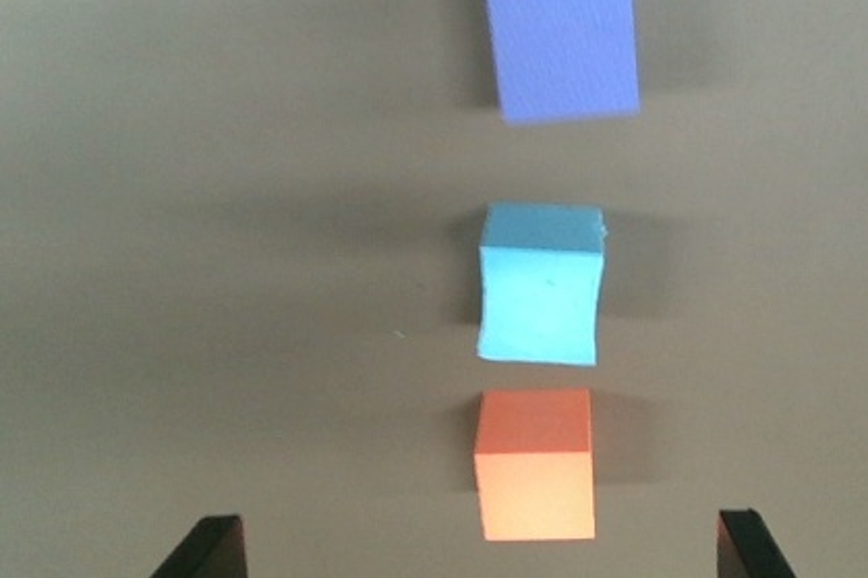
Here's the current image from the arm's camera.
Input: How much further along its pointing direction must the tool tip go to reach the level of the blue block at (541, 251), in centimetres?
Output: 23.6 centimetres
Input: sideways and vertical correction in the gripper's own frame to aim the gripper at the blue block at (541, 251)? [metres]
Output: 0.016 metres to the right; 0.024 metres up
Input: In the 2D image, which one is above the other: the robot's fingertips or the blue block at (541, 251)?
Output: the blue block at (541, 251)
